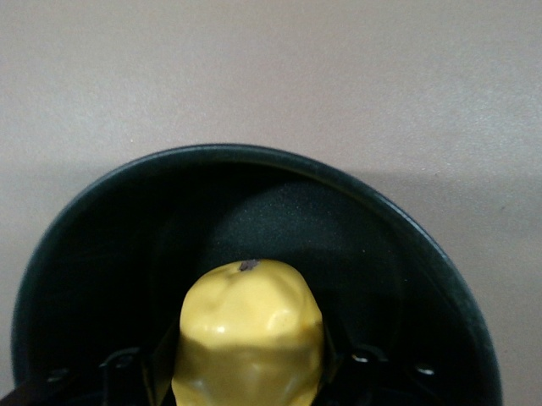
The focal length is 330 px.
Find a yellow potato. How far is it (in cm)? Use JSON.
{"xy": [250, 326], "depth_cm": 13.0}
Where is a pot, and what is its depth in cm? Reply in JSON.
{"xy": [253, 157], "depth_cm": 10.0}
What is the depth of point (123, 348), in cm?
17.2
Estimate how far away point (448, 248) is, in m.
0.171
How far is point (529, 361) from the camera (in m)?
0.173
